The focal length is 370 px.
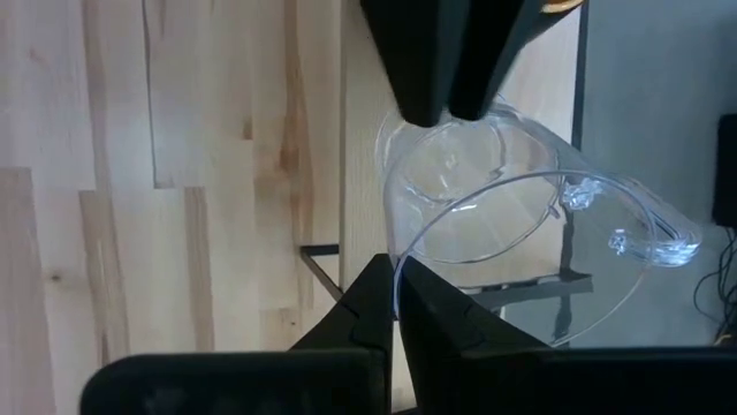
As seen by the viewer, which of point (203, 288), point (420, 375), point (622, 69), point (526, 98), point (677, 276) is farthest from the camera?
point (677, 276)

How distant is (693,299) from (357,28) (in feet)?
8.322

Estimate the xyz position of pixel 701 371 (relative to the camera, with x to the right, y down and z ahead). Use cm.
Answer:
(3.2, 1.6, 3.6)

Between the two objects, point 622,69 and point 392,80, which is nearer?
point 392,80

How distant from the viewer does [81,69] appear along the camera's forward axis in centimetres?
30.7

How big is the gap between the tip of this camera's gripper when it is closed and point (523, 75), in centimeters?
24.0

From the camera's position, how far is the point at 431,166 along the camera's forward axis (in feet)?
0.456

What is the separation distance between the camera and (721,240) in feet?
6.589

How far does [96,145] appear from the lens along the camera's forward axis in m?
0.316

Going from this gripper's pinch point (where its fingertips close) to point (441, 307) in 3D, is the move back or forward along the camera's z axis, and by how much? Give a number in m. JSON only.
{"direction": "back", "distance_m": 0.035}

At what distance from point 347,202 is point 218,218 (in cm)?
17.0

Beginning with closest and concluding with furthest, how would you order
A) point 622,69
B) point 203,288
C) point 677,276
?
point 203,288
point 622,69
point 677,276

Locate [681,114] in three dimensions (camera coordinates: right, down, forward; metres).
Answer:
(1.517, -0.443, 1.789)

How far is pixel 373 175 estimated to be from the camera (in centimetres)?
25.3

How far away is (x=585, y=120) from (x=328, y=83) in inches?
60.91

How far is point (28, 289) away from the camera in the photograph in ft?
1.016

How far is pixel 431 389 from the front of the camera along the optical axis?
0.249 feet

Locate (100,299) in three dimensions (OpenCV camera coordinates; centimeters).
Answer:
(-23.7, 8.2, 32.9)

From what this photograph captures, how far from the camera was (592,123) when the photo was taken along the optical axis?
1.586 m

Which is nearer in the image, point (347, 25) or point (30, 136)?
point (347, 25)

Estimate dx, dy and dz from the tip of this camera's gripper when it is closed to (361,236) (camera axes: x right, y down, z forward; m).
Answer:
(-0.015, 0.002, 0.146)

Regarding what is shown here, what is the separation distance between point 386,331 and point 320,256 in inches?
13.42

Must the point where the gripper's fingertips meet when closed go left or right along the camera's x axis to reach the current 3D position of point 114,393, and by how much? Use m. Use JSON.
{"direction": "left", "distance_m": 0.034}

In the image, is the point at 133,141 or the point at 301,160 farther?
the point at 301,160

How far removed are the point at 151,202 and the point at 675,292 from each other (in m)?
2.423

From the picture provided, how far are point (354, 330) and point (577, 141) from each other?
1764mm

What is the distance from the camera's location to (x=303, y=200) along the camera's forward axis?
1.268ft
